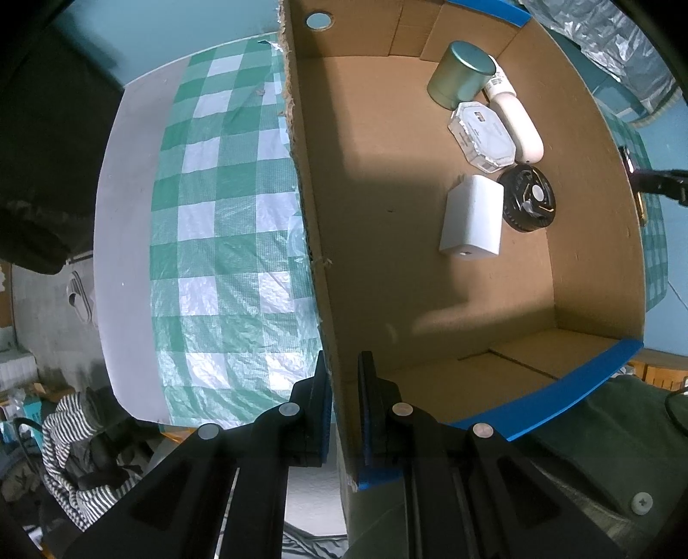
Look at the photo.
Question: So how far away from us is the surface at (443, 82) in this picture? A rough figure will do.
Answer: 6 inches from the camera.

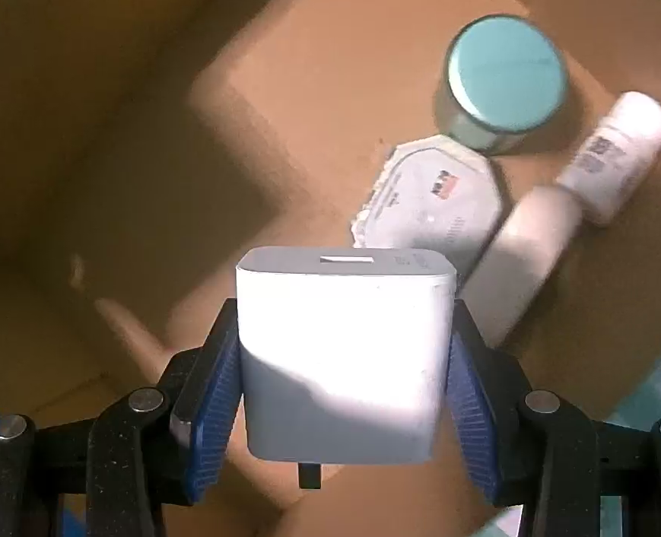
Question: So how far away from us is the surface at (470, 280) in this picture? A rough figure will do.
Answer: 7 inches from the camera.

